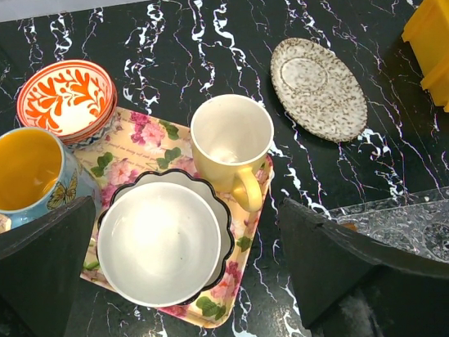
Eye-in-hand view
Side to side, the width of the white bowl located at (159,234) is about 4.4 in.
The floral tray located at (141,142) is at a depth of 16.7 in.
Between the white bowl located at (159,234) and the speckled dish located at (319,92), the one that comes first in depth is the white bowl.
From where the picture was taken, the pale yellow mug is about 14.2 in away.
Tip to tip, the speckled dish located at (319,92) measures about 6.6 in.
